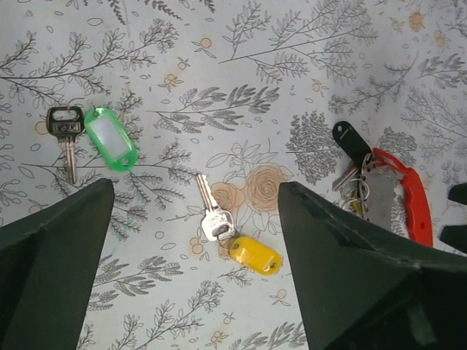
Question: Suppose this photo were printed on window glass so it reads correctly from indoors. Seen from indoors, is the green key at [110, 138] to the right or left of the yellow key at [257, 253]?
[A] left [B] right
Answer: [A]

Question: Counting pixel columns from the left edge, does the green key at [110, 138] come before the middle column?
[A] no [B] yes
Answer: [B]

